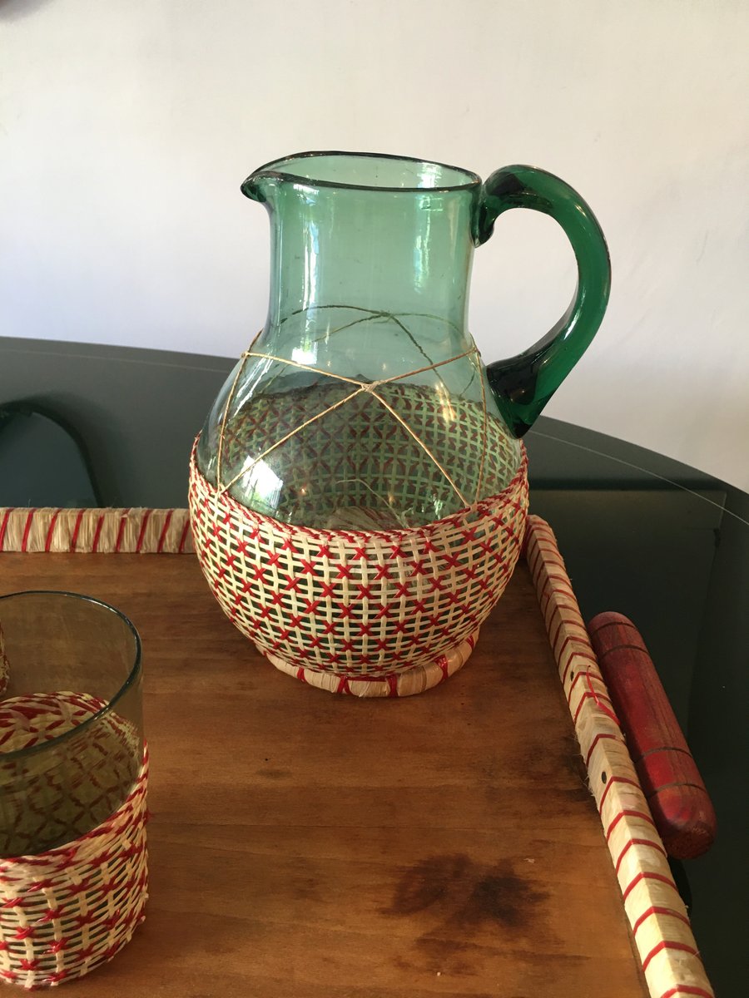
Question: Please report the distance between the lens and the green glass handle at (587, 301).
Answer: Roughly 613 millimeters.

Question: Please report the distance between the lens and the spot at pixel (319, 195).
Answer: Roughly 573 millimeters.

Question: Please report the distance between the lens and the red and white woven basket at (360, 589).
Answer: Roughly 587 millimeters.

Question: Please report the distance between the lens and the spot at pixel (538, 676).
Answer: Roughly 670 millimeters.

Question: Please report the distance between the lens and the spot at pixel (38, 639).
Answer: Roughly 546 millimeters.

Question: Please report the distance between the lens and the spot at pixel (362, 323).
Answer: Roughly 602 millimeters.

